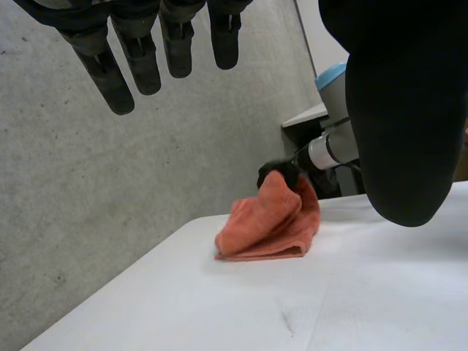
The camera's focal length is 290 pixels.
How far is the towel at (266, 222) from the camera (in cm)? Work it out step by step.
Physical size: about 15.8 cm
Opposite edges: (264, 178), (269, 258)
Size in the image = sqrt((269 - 264)^2 + (258 - 178)^2) = 80 px
Distance from the camera = focal length * physical size / size in the image = 290 * 15.8 / 80 = 57.3 cm
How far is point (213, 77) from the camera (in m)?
1.245
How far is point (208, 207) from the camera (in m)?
1.077
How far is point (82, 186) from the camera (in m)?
0.696
